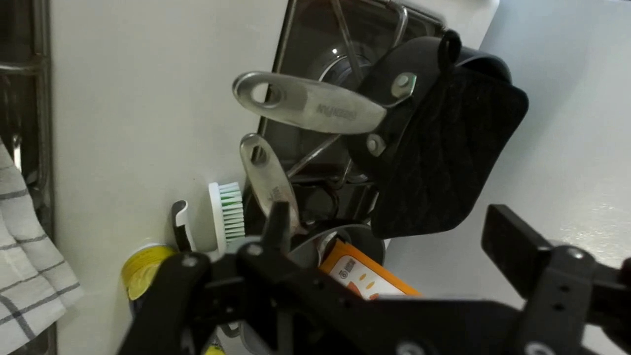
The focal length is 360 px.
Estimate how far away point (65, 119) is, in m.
0.266
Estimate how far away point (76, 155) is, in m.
0.283
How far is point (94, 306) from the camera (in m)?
0.359
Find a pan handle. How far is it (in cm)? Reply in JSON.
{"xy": [268, 172], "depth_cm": 25.5}
